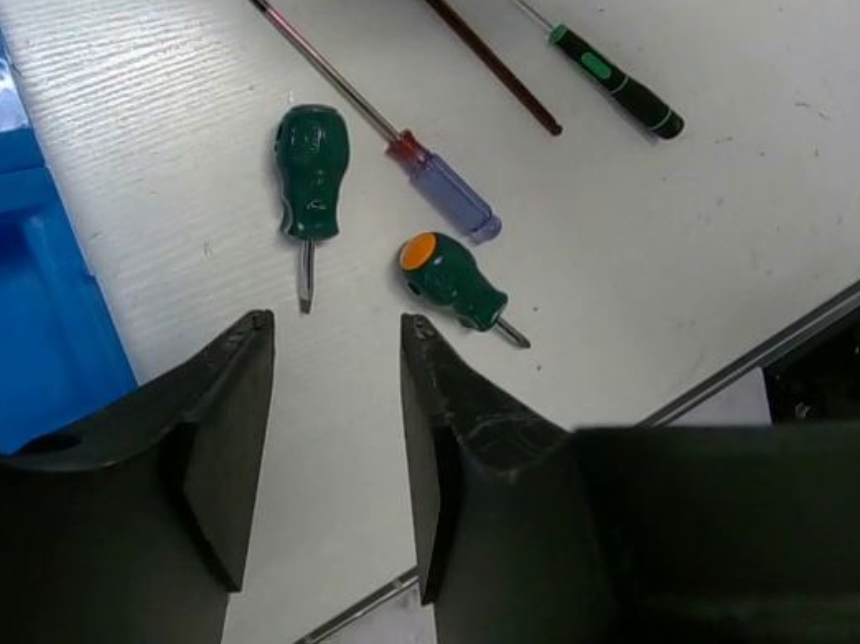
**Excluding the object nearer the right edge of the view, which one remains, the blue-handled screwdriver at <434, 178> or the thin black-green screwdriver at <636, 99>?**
the blue-handled screwdriver

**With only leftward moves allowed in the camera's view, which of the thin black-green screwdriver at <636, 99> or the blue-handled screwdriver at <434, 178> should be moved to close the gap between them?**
the thin black-green screwdriver

